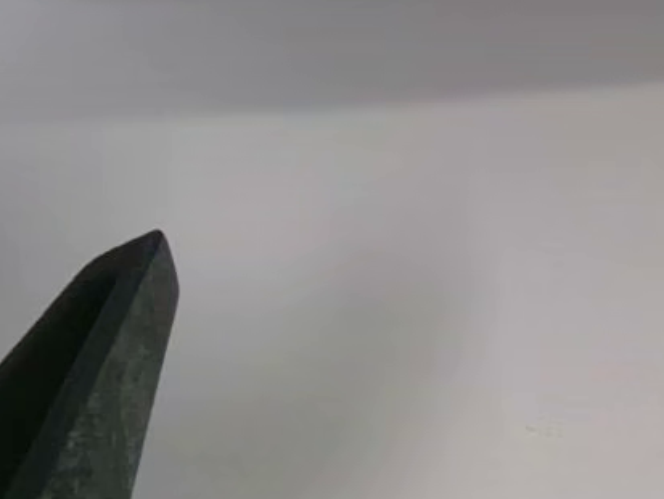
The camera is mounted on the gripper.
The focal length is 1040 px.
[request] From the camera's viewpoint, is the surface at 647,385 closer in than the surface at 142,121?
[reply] Yep.
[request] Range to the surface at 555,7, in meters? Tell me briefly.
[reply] 0.308 m.
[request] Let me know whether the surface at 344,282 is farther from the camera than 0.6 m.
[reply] Nope.
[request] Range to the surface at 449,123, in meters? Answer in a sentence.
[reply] The depth is 0.302 m.
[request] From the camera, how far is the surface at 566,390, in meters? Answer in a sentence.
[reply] That's 0.274 m.
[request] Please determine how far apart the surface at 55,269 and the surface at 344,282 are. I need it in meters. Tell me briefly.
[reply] Around 0.083 m.
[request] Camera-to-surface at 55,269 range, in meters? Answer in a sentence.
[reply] It's roughly 0.308 m from the lens.
